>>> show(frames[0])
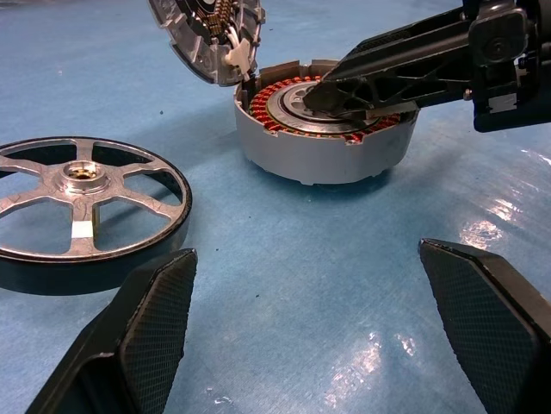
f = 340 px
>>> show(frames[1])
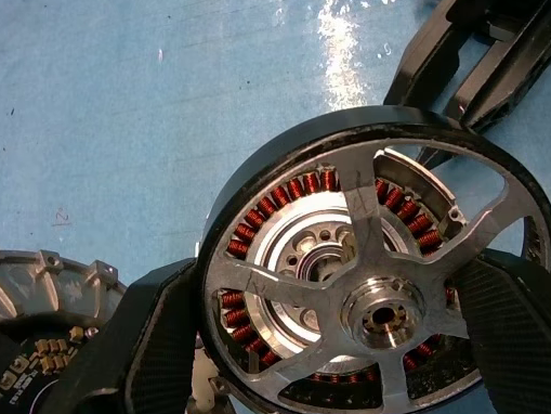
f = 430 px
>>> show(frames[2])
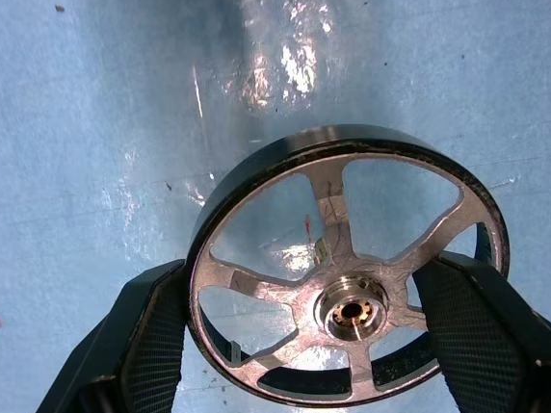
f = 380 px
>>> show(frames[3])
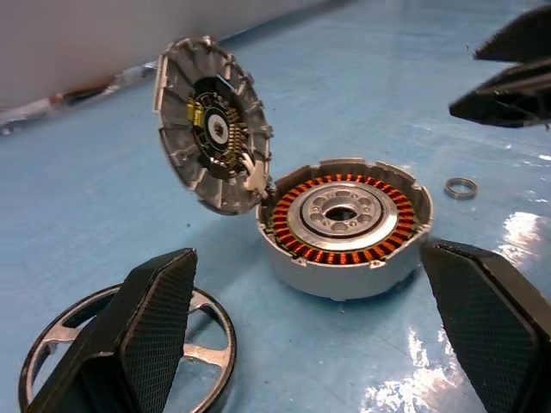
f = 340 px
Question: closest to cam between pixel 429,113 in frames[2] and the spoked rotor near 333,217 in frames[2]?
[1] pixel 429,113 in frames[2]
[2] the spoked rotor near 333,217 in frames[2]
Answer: 2

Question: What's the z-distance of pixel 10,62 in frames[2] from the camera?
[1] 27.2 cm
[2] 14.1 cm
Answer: 2

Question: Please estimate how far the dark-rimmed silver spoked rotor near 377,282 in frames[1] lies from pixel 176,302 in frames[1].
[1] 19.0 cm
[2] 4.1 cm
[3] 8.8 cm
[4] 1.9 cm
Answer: 2

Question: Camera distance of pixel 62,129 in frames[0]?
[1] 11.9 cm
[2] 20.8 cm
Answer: 2

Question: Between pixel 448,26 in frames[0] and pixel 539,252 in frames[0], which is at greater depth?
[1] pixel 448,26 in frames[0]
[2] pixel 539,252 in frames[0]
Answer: 2

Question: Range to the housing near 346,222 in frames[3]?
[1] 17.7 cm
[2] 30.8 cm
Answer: 1

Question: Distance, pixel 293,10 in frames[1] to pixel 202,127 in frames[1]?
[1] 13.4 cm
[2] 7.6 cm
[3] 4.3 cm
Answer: 2

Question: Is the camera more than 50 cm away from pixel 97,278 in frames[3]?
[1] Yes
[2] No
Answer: 2

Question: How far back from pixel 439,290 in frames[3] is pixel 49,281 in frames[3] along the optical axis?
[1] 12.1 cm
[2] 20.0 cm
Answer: 1

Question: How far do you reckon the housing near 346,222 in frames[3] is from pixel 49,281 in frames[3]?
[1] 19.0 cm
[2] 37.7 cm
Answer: 1

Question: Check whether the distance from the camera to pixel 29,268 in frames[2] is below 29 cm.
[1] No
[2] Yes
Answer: 2

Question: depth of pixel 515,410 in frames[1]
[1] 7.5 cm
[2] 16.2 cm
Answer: 1

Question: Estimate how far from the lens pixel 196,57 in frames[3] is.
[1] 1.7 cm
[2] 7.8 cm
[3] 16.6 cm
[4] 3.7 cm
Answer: 3

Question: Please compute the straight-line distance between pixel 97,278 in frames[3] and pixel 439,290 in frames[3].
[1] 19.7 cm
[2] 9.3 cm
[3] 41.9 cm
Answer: 1

